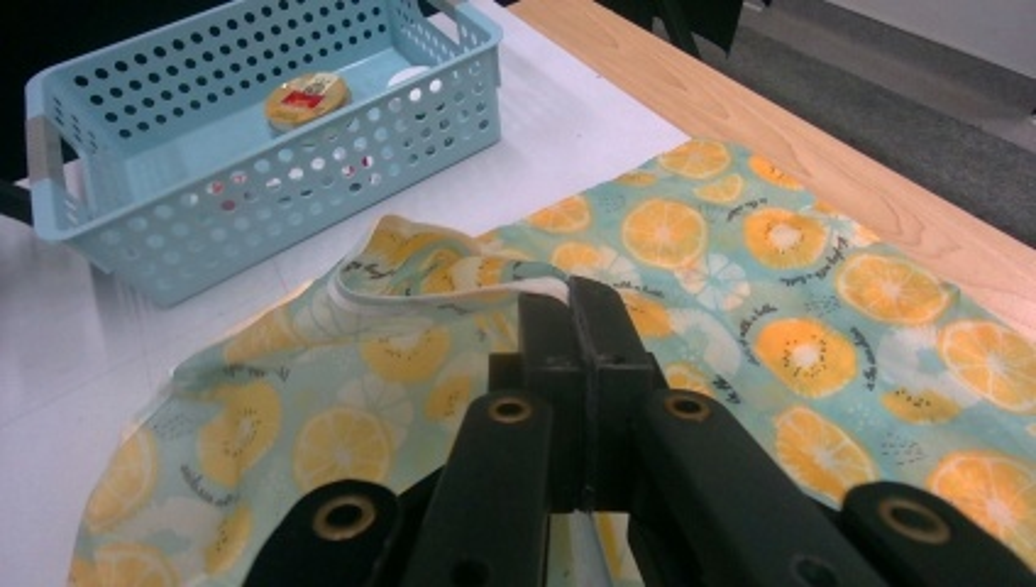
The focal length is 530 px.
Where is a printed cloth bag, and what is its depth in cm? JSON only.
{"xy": [873, 375], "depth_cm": 26.2}
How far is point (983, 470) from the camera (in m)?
0.23
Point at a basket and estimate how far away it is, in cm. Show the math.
Pixel: (206, 189)
Edge pixels: (35, 214), (496, 46)
Size in the image = √((496 − 35)² + (214 − 46)²) = 491 px
True size ≈ 28.2 cm
Distance from the camera = focal length × true size ÷ size in the image = 530 × 28.2 ÷ 491 = 30.4 cm
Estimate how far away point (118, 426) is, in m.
0.30
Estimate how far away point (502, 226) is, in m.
0.35
